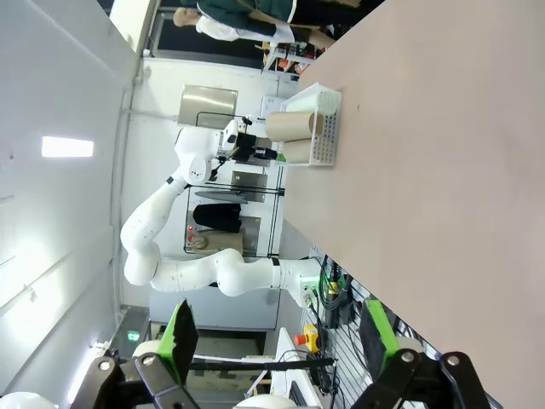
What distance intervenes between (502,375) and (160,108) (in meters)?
4.40

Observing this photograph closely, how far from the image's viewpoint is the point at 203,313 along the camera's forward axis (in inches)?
164.56

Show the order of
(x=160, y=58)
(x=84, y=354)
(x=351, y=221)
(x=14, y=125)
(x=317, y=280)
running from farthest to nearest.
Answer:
(x=160, y=58), (x=84, y=354), (x=14, y=125), (x=317, y=280), (x=351, y=221)

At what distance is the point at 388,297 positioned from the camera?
475 millimetres

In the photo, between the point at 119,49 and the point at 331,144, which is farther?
the point at 119,49

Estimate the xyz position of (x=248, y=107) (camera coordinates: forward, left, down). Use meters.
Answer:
(4.128, 0.360, -1.499)

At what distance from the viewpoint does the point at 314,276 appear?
1096 millimetres

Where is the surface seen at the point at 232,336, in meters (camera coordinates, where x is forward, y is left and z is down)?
(5.225, 0.754, 2.178)

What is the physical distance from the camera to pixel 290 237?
4.11 metres

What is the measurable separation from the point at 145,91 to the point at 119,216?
1.78 m

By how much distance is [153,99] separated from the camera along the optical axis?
3.85 metres

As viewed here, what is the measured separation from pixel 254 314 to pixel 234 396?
1386 mm

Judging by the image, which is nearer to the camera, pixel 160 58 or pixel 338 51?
pixel 338 51

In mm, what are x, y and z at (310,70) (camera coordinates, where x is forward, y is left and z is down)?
(1019, -131, -519)

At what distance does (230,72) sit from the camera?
4.01 m

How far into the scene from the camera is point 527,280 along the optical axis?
0.23 meters

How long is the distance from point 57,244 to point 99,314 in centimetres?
154.5

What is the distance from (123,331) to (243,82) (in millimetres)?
4166

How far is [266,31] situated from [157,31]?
2.72 meters

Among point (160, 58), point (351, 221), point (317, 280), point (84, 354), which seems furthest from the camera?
point (160, 58)

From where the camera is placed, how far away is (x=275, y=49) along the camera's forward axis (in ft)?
9.19

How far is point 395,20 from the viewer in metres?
0.48

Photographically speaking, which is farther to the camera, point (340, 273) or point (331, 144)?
point (340, 273)
